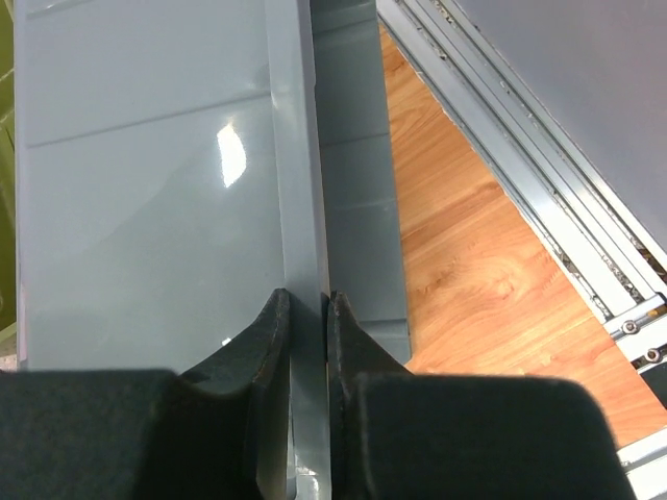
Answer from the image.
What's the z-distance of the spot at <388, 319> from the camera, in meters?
0.255
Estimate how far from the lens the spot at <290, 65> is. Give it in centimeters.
14.9
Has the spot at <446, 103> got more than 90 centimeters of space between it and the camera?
no
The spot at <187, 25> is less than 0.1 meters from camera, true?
no
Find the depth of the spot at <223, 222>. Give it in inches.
6.7
